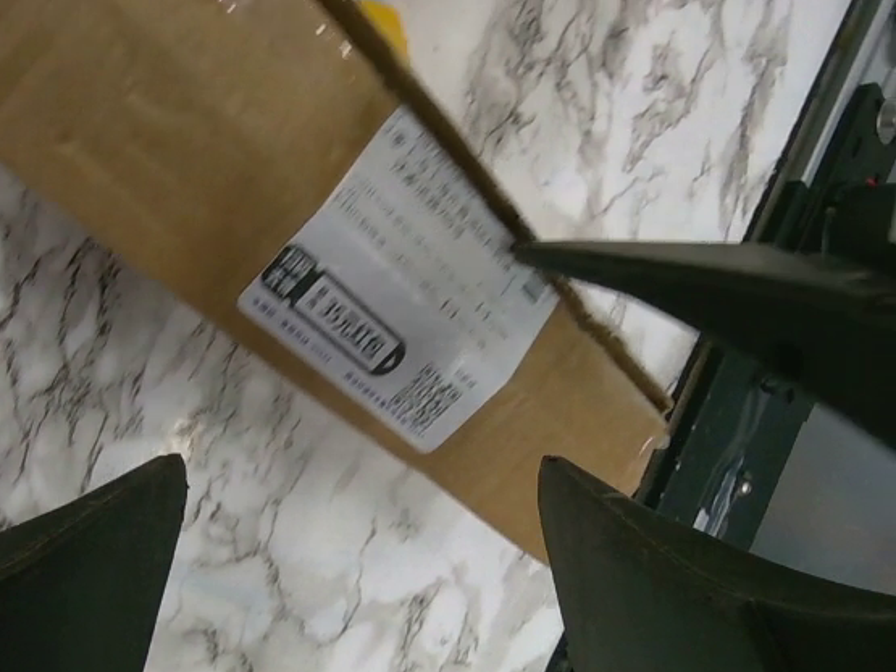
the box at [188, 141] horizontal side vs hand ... Left
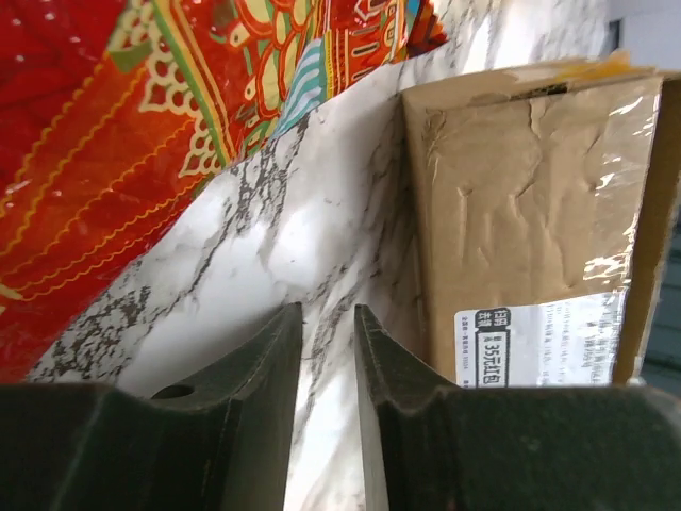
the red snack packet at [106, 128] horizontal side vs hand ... Left
